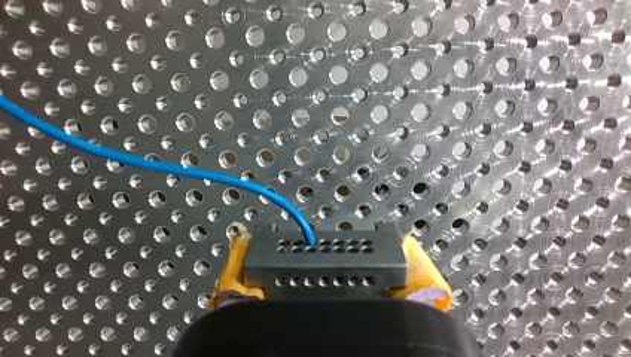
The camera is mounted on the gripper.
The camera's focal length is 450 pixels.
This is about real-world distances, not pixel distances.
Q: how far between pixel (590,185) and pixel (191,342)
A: 217 mm.
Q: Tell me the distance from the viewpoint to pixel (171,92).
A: 229 mm.
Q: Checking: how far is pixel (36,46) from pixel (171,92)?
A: 72 mm.
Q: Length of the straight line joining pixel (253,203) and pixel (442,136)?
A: 104 mm.
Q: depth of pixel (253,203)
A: 240 mm.
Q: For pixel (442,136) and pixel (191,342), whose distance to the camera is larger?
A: Pixel (442,136).
